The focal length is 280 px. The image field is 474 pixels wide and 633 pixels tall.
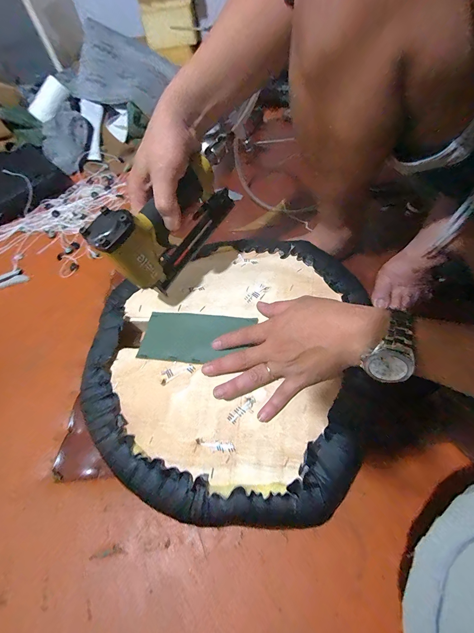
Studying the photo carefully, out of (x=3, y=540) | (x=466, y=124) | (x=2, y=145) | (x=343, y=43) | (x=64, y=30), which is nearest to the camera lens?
(x=343, y=43)

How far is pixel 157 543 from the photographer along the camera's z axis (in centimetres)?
34.8

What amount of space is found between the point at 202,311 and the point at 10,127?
2.925 ft

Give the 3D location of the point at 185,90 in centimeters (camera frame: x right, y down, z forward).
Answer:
(-5.5, -23.8, 29.3)

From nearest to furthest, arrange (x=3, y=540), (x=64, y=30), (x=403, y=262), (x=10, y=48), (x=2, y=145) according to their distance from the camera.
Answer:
(x=3, y=540)
(x=403, y=262)
(x=2, y=145)
(x=64, y=30)
(x=10, y=48)

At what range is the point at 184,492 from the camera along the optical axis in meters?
0.315

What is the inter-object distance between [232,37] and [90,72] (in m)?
0.819

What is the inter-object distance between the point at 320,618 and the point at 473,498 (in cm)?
22.7

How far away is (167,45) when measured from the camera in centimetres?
82.4

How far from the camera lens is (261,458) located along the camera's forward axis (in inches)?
12.45

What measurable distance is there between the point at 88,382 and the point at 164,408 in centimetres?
11.5

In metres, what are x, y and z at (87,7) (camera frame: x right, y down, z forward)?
(-0.427, -0.881, 0.795)

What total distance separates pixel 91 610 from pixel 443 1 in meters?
0.659

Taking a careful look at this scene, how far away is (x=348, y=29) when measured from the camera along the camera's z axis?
0.224 m

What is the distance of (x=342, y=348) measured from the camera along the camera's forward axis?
28.0 cm

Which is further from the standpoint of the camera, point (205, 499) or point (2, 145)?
point (2, 145)

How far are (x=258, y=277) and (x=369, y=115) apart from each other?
22.5 cm

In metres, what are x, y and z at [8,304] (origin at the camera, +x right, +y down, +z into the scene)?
(-0.484, -0.025, 0.590)

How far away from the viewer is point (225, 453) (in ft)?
1.062

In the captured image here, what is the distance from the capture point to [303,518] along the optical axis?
0.295m

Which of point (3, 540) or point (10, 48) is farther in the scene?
point (10, 48)

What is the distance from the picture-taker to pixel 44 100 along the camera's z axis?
0.824 metres

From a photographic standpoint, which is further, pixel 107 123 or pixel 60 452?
pixel 107 123
